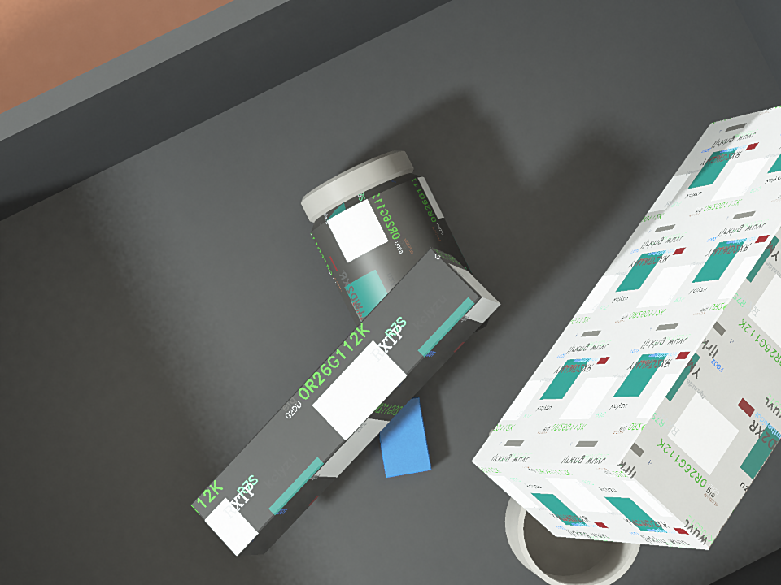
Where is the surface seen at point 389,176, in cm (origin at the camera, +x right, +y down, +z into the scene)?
(-0.1, -6.5, 116.8)

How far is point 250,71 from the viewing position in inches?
45.24

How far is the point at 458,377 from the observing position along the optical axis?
4.021 feet

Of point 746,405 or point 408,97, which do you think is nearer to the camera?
point 746,405

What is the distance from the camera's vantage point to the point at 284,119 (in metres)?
1.233

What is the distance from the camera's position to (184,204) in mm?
1228

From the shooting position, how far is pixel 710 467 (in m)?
0.950

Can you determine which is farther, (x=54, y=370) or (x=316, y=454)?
(x=54, y=370)

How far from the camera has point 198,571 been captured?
3.985 ft

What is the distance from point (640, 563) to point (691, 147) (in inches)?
9.75

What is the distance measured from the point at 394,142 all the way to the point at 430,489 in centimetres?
20.6

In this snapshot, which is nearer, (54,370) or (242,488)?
(242,488)

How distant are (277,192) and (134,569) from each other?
0.772 feet

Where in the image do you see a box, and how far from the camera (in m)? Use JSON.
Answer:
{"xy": [345, 403], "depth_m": 1.121}

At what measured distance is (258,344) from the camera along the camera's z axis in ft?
4.016

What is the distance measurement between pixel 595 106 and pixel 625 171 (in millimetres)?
42

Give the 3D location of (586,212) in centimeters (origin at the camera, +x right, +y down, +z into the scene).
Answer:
(11.6, -4.7, 123.4)

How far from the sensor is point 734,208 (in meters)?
1.027
